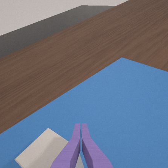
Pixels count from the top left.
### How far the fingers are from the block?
2.0 inches

